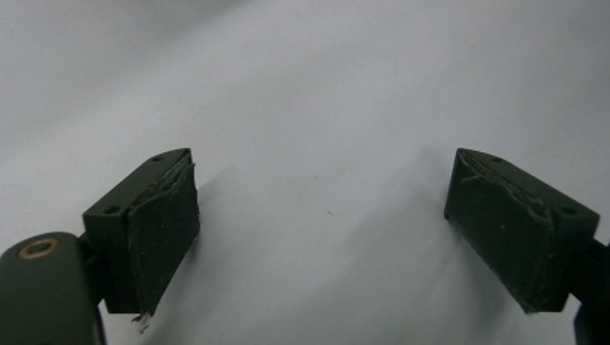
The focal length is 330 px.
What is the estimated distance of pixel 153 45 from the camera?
0.449ft

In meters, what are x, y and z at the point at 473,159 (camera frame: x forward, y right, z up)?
(0.086, 0.045, 0.004)

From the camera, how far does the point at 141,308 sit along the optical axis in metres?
0.06

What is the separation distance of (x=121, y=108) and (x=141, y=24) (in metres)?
0.05

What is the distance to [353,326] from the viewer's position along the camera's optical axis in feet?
0.30

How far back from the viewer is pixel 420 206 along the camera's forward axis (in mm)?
107

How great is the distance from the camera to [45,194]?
4.20 inches

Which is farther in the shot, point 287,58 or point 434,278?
point 287,58

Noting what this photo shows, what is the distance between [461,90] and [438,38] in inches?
1.14

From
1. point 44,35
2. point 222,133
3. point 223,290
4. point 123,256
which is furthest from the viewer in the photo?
point 44,35

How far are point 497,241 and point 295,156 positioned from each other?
66 millimetres

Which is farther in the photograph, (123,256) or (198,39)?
(198,39)

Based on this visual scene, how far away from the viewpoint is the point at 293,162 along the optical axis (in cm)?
11.3

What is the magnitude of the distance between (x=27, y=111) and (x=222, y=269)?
0.324ft

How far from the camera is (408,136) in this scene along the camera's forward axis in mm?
119

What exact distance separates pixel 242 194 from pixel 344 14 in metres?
0.10

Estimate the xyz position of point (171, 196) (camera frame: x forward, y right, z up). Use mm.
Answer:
(75, -31, -6)

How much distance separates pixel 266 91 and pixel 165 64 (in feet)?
0.15

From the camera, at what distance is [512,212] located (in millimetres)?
72

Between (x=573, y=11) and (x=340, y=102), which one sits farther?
(x=573, y=11)

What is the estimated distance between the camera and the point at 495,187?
0.08m

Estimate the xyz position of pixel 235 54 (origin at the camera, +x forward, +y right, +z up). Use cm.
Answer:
(13.5, -2.9, 4.9)

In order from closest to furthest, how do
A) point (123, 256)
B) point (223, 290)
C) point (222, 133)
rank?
point (123, 256) → point (223, 290) → point (222, 133)
